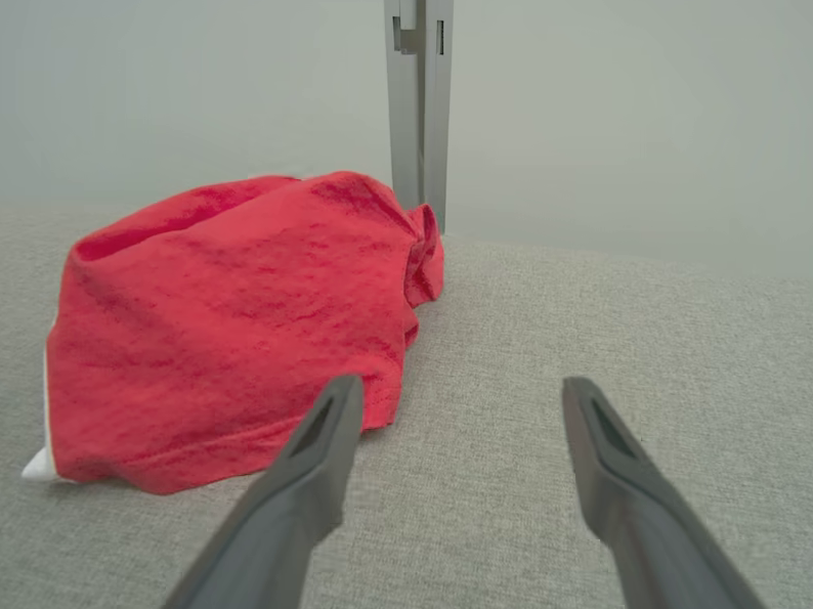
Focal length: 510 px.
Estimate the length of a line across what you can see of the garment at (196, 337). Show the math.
Physical span ≈ 19.9 cm
Edges: (44, 363), (438, 298)
Span in pixels = √((438 − 44)² + (363 − 298)²) = 399 px
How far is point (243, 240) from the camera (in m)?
0.21
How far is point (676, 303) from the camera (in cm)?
33.6
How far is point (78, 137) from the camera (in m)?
0.73
